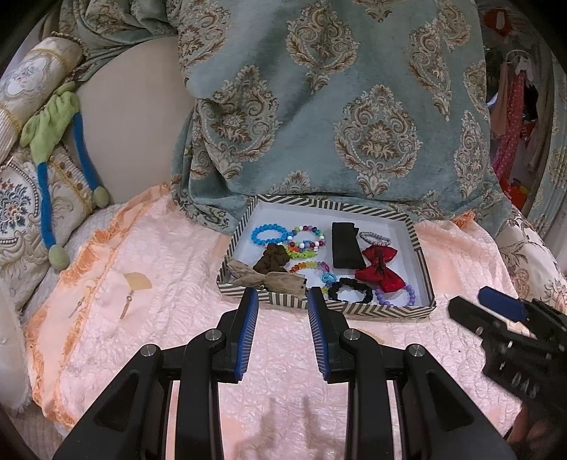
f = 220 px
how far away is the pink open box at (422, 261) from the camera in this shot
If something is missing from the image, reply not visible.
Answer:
not visible
